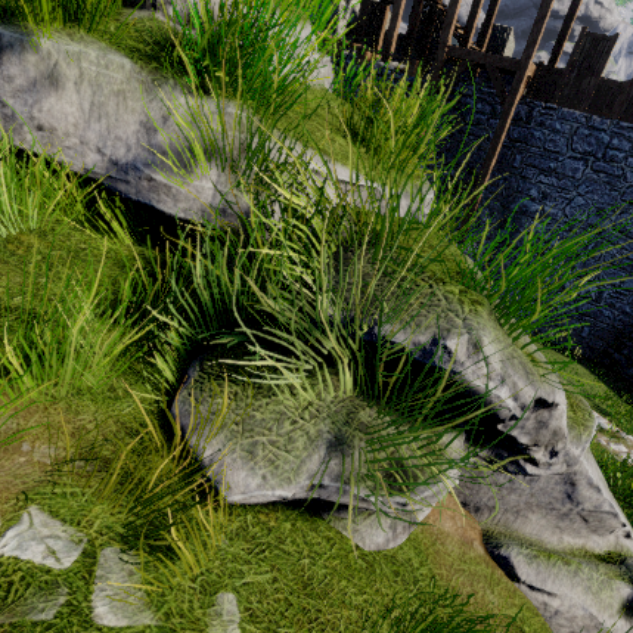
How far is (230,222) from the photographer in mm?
3084

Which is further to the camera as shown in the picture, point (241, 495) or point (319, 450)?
point (319, 450)

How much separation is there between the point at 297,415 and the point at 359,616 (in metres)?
0.98

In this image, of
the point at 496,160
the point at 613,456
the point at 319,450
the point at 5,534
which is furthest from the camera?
the point at 496,160

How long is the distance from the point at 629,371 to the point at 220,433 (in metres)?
19.0

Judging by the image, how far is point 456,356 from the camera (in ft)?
7.06

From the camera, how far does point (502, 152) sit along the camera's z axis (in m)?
18.6

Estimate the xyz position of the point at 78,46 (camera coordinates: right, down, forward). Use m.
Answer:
(-1.39, -1.56, 3.06)

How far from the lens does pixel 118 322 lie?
2723 millimetres

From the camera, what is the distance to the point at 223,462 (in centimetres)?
212

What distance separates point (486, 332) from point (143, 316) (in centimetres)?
191

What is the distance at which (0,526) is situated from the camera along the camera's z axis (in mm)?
1639

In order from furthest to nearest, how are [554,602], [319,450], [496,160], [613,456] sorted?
[496,160]
[613,456]
[554,602]
[319,450]

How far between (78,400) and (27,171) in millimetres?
1698

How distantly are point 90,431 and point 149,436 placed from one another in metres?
0.35

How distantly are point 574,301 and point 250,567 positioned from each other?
1951 centimetres

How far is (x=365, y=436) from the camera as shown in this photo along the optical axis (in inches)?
90.2

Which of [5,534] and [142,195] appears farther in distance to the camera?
[142,195]

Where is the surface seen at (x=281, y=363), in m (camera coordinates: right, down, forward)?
(-0.17, 0.24, 2.23)

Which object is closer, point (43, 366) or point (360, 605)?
point (360, 605)

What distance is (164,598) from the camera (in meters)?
1.65

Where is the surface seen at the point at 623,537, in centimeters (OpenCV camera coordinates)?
(254, 184, 363)

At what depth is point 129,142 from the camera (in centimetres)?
312
